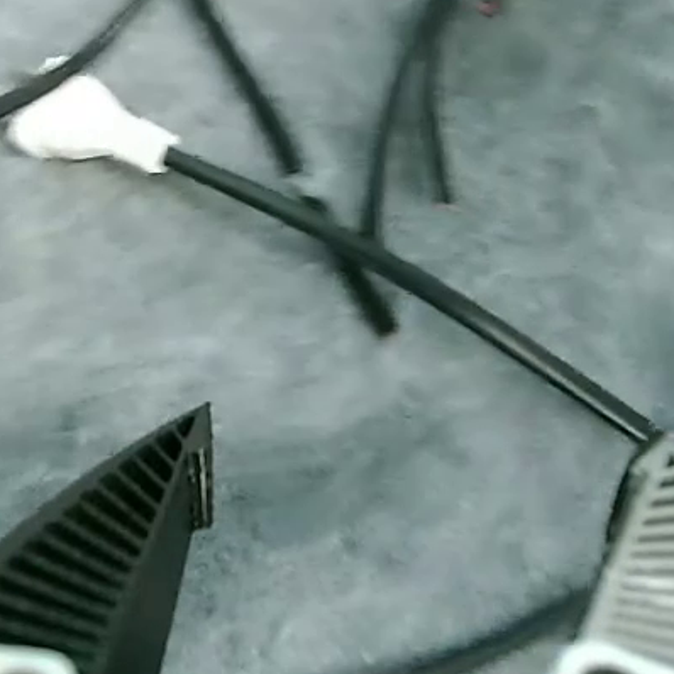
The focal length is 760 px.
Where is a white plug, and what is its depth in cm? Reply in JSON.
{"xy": [73, 124], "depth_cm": 18.2}
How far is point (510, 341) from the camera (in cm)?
15.3
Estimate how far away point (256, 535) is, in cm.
16.5
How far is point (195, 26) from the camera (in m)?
0.193
